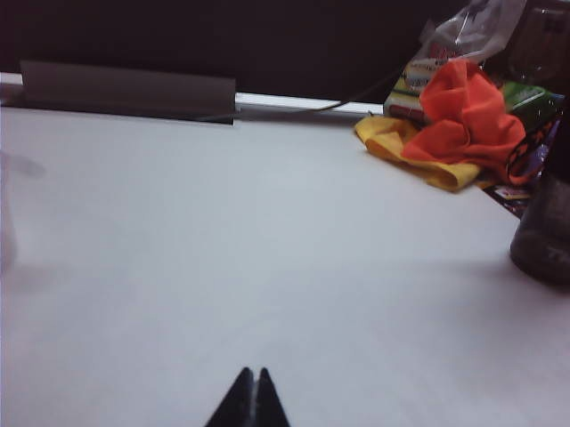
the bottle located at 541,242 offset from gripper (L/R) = 241 millimetres right.
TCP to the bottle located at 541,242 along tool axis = 256 millimetres.
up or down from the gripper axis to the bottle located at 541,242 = Down.
